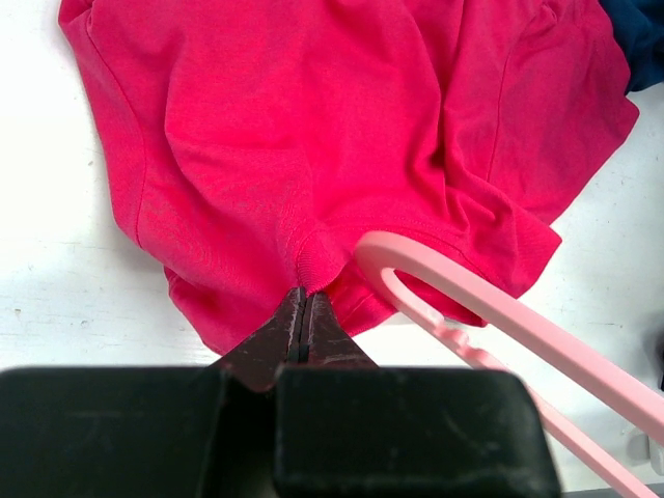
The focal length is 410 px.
**In the actual world, the surface at (584, 316) is how far from the t-shirt @ (311, 135), in millimetres? Roughly is fine. Reply in plain English.**
Straight line: 295 mm.

**In the actual world, the surface at (109, 45) is how far from the surface at (367, 337), in millimetres? Roughly is fine. Reply in plain English.**
Straight line: 240 mm.

**In the actual world, the surface at (274, 127) is how far from the surface at (140, 174), in millimetres? Roughly is fine. Reply in plain English.**
Straight line: 78 mm.

**In the actual world, the surface at (272, 52) is how far from the surface at (188, 143), in millimetres? Roughly is fine. Reply in plain English.**
Straight line: 73 mm.

**Depth ordering question: the t-shirt @ (311, 135) in front of the surface at (584, 316) relative to the camera?**
Yes.

**does the surface at (109, 45) exceed 410 mm in distance from the camera**
No.

**Judging by depth only, is the surface at (188, 143) nearer to the viewer than the surface at (367, 337)?**
Yes.

